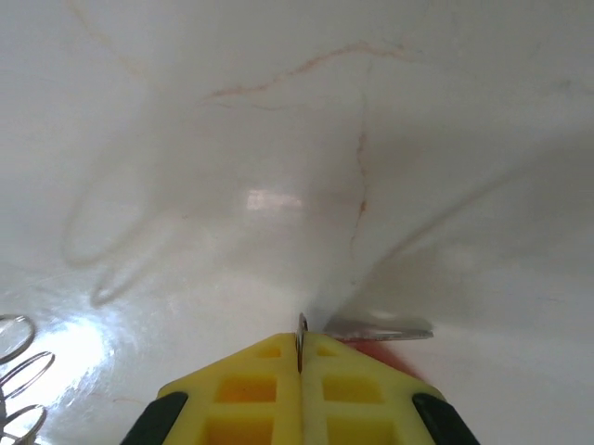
1. camera to the spot at pixel (79, 198) distance pls
In centimetres, please.
11.4
2. Between the spot at pixel (79, 198) and the spot at pixel (339, 345), how far is it? In centimetres, please.
9.1
3. I want the one farther from the camera, the spot at pixel (45, 422) or the spot at pixel (98, 351).
spot at pixel (45, 422)
4. Give the depth of the spot at pixel (268, 237) relative to the camera. In centimetres, please.
10.0
5. Guess how far the spot at pixel (457, 103) is from the lens. In centimetres, please.
7.1
6. Report the point-to-point distance between the spot at pixel (268, 237) and the spot at pixel (98, 351). In centimetres, please.
10.7
7. i need the depth for the spot at pixel (437, 276)
In centimetres, please.
9.0
8. What's the z-distance of the spot at pixel (339, 345) from the camera? In centimetres, please.
8.3
